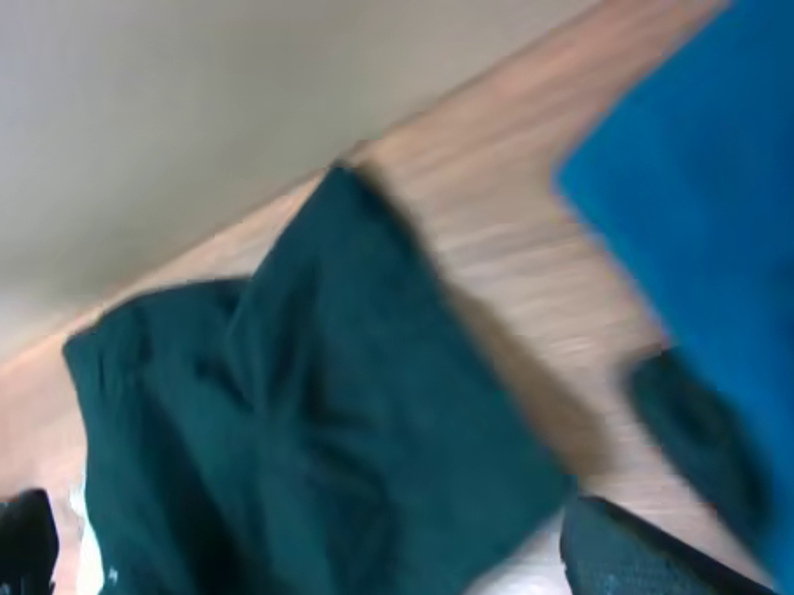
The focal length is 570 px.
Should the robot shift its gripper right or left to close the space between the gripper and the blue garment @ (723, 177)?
Right.
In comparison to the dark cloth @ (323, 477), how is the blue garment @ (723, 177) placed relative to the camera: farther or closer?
Closer.
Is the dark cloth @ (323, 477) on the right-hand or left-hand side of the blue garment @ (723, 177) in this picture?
Left.
